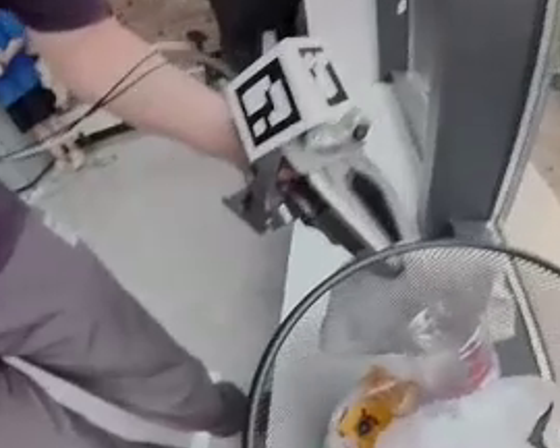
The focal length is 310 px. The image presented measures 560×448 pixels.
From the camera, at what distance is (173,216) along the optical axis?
4.992 feet

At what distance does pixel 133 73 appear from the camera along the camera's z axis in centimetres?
27.6

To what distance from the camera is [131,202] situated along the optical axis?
67.40 inches

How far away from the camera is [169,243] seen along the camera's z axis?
4.548ft

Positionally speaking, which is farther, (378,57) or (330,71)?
(378,57)

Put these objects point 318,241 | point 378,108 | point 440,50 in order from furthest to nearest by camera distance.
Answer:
point 378,108 → point 318,241 → point 440,50

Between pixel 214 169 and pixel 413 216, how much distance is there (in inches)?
52.61

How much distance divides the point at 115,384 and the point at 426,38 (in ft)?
4.25

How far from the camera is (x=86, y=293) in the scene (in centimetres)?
36.2

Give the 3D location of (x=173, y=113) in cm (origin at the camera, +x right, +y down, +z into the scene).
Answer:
(-9.7, -10.4, 29.4)

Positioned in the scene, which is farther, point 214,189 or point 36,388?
point 214,189

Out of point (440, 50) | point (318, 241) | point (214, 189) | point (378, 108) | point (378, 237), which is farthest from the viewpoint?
point (214, 189)

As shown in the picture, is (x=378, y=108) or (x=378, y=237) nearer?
(x=378, y=237)

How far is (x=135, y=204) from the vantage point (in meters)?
1.69

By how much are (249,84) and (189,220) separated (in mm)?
1287

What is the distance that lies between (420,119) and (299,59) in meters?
0.68

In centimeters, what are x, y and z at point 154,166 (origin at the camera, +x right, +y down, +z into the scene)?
(-75.7, -36.6, 193.2)

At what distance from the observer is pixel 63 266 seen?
0.34 meters

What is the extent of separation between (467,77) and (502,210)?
22.5 cm

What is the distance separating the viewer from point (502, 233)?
444mm

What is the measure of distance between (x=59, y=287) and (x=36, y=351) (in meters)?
0.09

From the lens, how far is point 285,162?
237 millimetres

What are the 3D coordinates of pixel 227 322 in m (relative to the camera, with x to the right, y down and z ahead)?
(-0.186, 0.327, 1.029)
